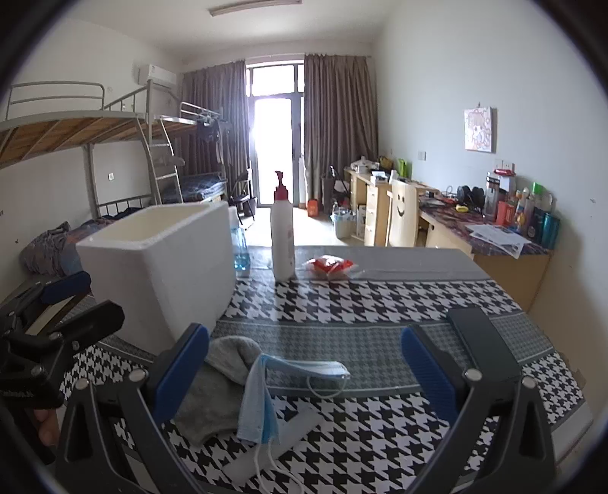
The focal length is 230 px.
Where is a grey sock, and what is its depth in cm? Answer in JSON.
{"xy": [217, 388], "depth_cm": 19.2}
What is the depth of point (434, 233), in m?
0.881
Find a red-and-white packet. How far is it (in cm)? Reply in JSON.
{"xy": [331, 266], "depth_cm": 43.7}
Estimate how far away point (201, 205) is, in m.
0.317
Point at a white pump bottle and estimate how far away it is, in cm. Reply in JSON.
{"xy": [282, 239], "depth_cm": 40.3}
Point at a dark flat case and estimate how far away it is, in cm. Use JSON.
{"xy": [483, 342], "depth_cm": 24.1}
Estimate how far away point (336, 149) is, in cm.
344.5
